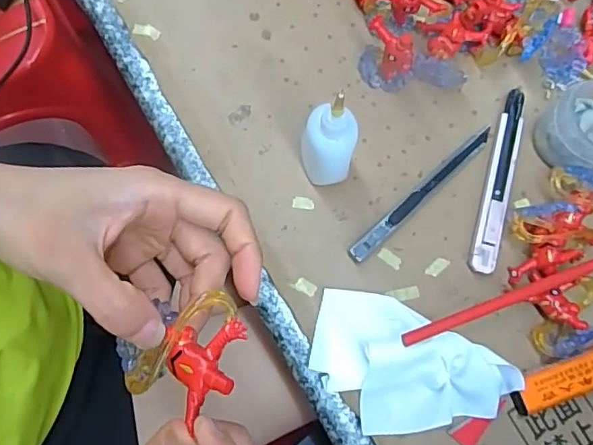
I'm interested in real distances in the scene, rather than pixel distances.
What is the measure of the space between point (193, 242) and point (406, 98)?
0.206 meters

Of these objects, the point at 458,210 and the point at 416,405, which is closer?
the point at 416,405

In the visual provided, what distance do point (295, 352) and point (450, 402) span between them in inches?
3.93

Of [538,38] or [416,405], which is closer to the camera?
[416,405]

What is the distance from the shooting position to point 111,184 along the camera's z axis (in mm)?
223

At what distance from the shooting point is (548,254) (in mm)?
352

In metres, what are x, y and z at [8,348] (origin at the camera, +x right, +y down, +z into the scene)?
(-0.203, 0.089, 0.358)

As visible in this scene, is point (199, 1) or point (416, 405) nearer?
point (416, 405)

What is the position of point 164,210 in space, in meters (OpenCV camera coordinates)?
(-0.059, -0.006, 0.230)

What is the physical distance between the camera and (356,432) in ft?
1.129

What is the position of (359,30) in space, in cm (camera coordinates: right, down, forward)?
(4.5, -13.9, 38.7)

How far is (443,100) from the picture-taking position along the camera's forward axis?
1.256ft

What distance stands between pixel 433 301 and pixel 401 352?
0.148 feet

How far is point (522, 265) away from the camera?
1.179ft

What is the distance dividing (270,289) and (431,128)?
15.9cm

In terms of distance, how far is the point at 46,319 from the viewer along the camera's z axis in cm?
38.2

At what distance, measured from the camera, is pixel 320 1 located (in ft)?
1.279

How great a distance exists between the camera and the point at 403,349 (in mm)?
328

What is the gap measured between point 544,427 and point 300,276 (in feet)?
0.586

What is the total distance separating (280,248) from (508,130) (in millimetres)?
179

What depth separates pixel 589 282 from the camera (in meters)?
0.358
